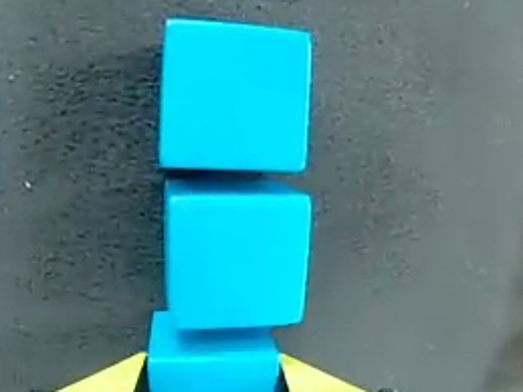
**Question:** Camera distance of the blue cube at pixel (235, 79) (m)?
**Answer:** About 0.081 metres.

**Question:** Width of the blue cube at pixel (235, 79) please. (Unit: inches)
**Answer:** About 1.1 inches.

